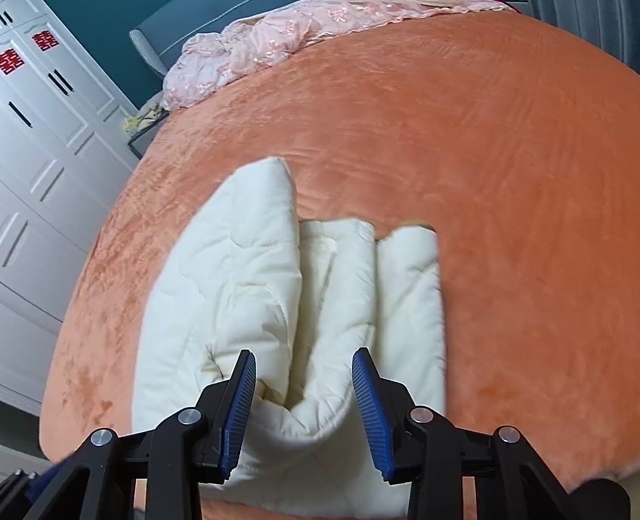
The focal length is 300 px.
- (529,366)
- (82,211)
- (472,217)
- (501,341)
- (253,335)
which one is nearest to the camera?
(253,335)

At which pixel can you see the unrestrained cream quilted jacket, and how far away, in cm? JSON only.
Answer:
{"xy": [281, 308], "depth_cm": 17.2}

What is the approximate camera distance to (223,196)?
0.910ft

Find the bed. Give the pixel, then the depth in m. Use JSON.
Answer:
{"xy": [520, 200], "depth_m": 0.297}

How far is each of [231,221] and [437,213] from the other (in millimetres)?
230

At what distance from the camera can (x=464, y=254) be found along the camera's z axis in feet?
0.950

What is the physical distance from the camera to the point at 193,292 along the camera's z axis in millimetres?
222

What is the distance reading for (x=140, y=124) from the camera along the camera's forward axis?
163.3 cm

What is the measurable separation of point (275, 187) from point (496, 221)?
239mm

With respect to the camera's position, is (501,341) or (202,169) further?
(202,169)

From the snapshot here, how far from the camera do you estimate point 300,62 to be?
94.8 cm

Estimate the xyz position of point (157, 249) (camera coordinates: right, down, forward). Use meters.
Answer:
(-0.324, -0.027, 0.548)

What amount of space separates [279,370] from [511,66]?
0.766 m

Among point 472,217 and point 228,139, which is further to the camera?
point 228,139

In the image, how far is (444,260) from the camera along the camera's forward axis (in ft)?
0.970

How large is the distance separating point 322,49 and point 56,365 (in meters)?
1.338

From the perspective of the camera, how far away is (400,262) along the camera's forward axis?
0.791 ft

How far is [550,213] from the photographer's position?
27.0 cm

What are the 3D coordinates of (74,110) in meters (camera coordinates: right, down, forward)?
(-1.489, -0.989, 1.249)
